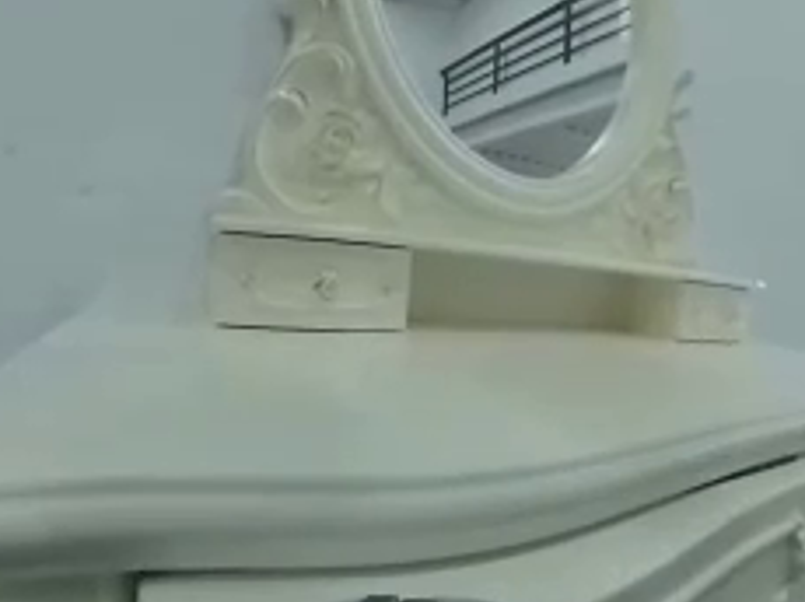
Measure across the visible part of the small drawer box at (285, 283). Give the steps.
Real size ≈ 16.8 cm
Opposite edges: (211, 276), (407, 295)
Size in pixels = √((407 − 211)² + (295 − 276)²) = 197 px
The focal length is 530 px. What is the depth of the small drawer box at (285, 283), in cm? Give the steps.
Depth = focal length × real size / size in pixels = 530 × 16.8 / 197 = 45.2 cm
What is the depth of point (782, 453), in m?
0.269
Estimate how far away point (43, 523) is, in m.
0.122
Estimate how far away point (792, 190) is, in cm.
88.4
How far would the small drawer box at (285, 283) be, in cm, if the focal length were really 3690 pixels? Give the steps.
Depth = focal length × real size / size in pixels = 3690 × 16.8 / 197 = 314.7 cm
